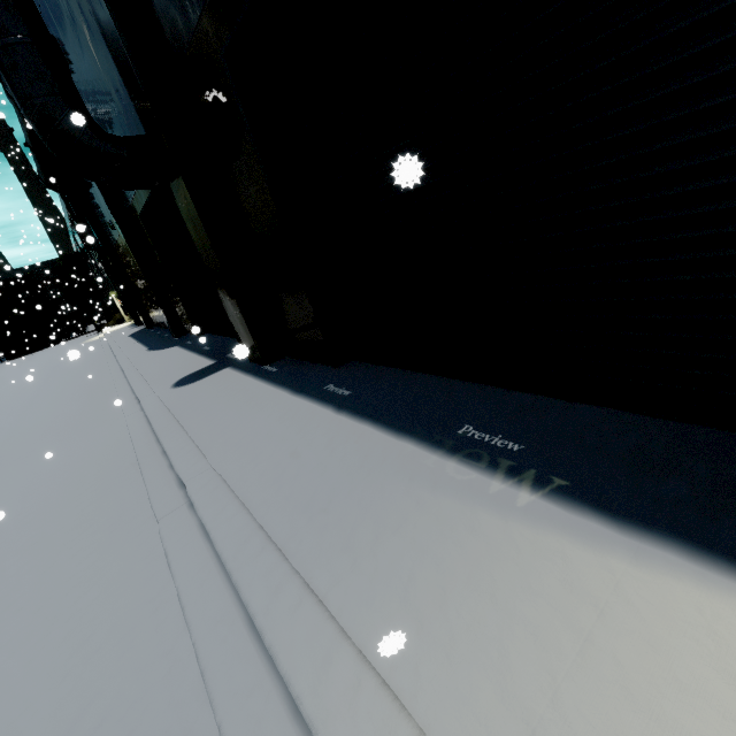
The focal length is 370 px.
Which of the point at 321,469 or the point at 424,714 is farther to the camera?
the point at 321,469

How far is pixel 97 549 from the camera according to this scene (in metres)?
4.02

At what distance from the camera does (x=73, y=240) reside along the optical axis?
4466 cm

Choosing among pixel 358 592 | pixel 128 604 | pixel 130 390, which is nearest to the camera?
pixel 358 592

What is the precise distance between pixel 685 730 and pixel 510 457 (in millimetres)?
1735

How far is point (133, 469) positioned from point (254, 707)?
4.59 m

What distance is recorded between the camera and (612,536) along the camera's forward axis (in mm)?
2156

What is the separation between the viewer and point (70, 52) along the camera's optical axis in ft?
32.6

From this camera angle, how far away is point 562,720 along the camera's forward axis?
4.95 ft

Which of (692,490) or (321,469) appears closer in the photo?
(692,490)

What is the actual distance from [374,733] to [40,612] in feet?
11.7

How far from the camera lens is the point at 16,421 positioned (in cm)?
1127

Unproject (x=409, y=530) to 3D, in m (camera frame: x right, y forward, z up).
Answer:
(0.30, 2.62, -1.16)

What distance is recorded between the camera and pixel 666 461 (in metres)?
2.52

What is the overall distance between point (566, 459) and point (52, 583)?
4.99 m

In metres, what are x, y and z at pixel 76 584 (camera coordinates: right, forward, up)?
(-2.84, 3.59, -2.11)

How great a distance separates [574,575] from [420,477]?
1.30 metres

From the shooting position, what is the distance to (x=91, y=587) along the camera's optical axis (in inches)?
137

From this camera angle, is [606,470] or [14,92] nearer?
[606,470]

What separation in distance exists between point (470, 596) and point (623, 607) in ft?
2.42

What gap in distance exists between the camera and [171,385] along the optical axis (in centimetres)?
846

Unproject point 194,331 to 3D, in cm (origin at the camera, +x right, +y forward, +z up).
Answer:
(-383, 814, 80)

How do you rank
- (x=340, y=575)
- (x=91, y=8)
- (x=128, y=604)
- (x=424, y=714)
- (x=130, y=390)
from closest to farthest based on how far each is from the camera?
(x=424, y=714) < (x=340, y=575) < (x=128, y=604) < (x=91, y=8) < (x=130, y=390)
